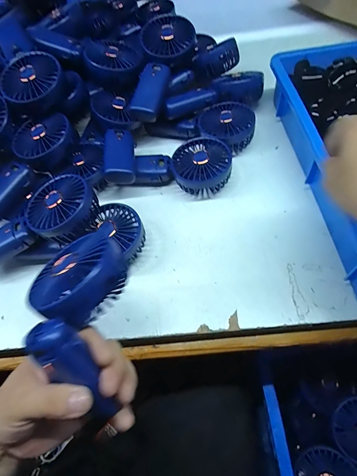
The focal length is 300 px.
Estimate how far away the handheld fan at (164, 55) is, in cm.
47.2
